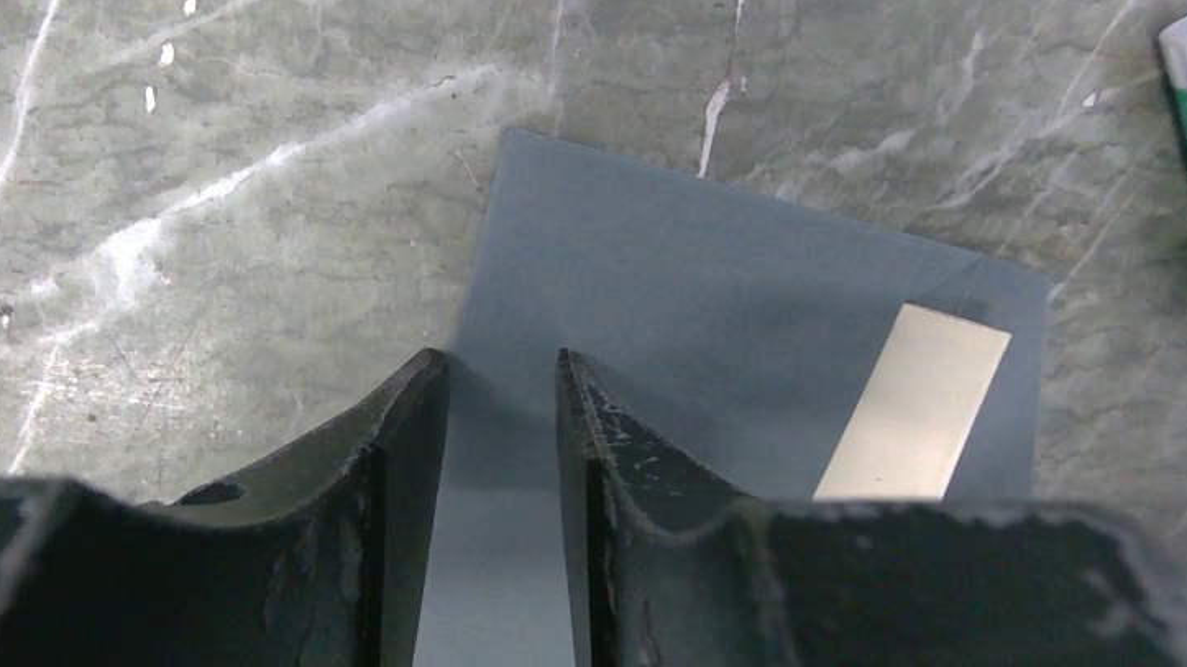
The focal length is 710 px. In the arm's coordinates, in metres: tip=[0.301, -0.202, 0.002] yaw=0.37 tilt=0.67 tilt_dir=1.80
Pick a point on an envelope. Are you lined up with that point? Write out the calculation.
Envelope: pixel (721, 275)
Where the gripper would land if lowered straight down: (496, 352)
Offset right in the picture ≈ 0.049 m
Offset up in the picture ≈ 0.018 m
Picture right, in the arm's axes = (cos(yaw), sin(yaw)) = (cos(0.37), sin(0.37)) = (0.932, 0.362)
Picture up, in the arm's axes = (-sin(yaw), cos(yaw)) = (-0.362, 0.932)
Move = offset right · picture right + offset up · picture up = 0.049 · (0.932, 0.362) + 0.018 · (-0.362, 0.932) = (0.039, 0.035) m
New position = tip + move = (0.301, -0.202) + (0.039, 0.035) = (0.340, -0.167) m
Distance to move = √(0.039² + 0.035²) = 0.052 m
Lined up (within 0.02 m)? 0.052 ≥ 0.02, so no
